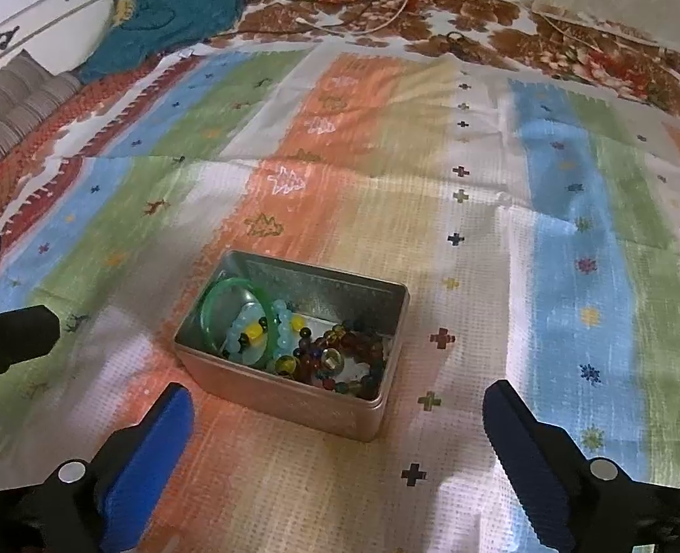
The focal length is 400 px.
Depth-wise, point [102, 6] or the tin at [294, 344]: which comes first?
Answer: tin at [294, 344]
What's the depth to point [501, 142], in meters? Just the number.
Answer: 0.479
Is the camera closer to point [126, 386] than to point [186, 199]?
Answer: yes
How far is point [45, 120] from where the picture was taken, in meters? Just the number.
Answer: 0.634
When you look at this picture and think about how far things are from the camera, which would you say is nearer, point [53, 420] or point [655, 283]?
Answer: point [53, 420]
Any idea how far point [126, 386] is from point [501, 142], in meters? Just the number.
Answer: 0.505
Determine the distance from the tin at [294, 344] to point [102, 6]. (in meters) Just the number.
Answer: 1.204
